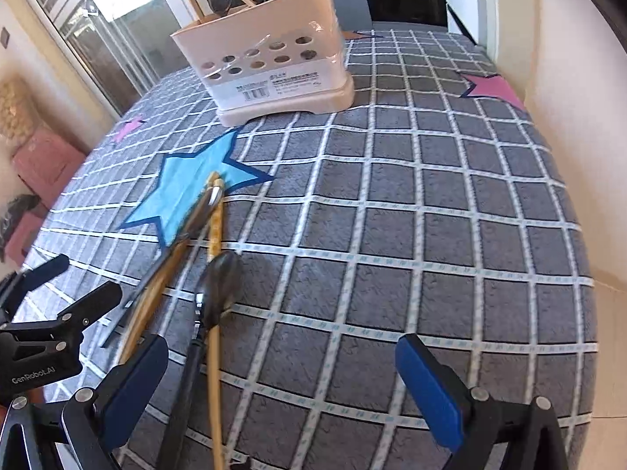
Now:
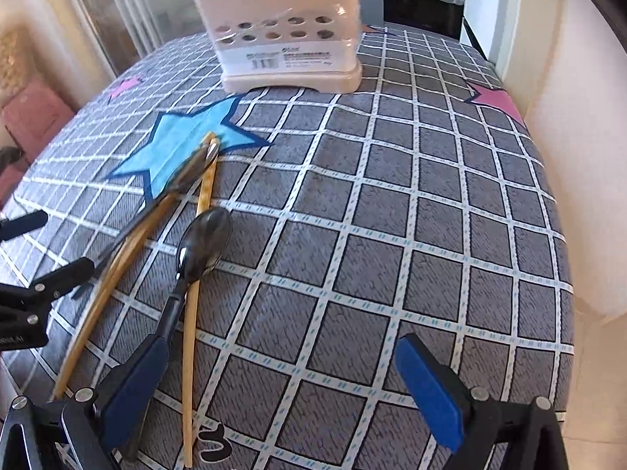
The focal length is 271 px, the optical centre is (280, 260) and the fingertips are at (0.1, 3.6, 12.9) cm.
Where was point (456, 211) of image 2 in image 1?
[465, 221]
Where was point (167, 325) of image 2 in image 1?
[192, 369]
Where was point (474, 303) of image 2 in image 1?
[489, 317]
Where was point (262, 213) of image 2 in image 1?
[271, 251]
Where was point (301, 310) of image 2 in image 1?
[315, 345]
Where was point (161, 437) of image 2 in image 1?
out of view
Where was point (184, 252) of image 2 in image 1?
[201, 297]
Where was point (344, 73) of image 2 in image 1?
[335, 90]
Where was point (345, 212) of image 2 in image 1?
[351, 241]
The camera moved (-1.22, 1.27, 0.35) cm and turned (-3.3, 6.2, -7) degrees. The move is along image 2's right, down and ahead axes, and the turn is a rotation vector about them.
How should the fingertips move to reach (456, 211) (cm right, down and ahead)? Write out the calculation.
Match in image 1: (465, 221)
Lens distortion: large, but it mostly cancels out here
With the camera's turn undone = (465, 221) rotated by (3.3, -6.2, 7) degrees = (430, 228)
Parallax in x = 430 - 456 = -26 px
Pixels from centre = 430 - 280 = 150 px
Depth = (focal length * move right - pixels from centre * move ahead) / parallax = (271 * (-1.22) - 150 * 0.35) / (-26) = (-330.62 - 52.5) / (-26) = -383.12 / (-26) = 14.7 cm
Right of the camera: about 11.5 cm
Down from the camera: about -3.2 cm
From the fingertips = (right, down, depth) - fingertips = (11.5, -3.2, 14.7) - (0.1, 3.6, 12.9) = (11.4, -6.8, 1.8) cm
Between the fingers? no
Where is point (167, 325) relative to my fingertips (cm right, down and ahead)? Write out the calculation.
Match in image 1: (192, 369)
Lens distortion: too large to triangulate
Depth by eye: about 13.6 cm
Right of the camera: about -6.2 cm
Down from the camera: about 3.6 cm
From the fingertips = (right, down, depth) - fingertips = (-6.2, 3.6, 13.6) - (0.1, 3.6, 12.9) = (-6.3, 0.0, 0.7) cm
Between the fingers? no
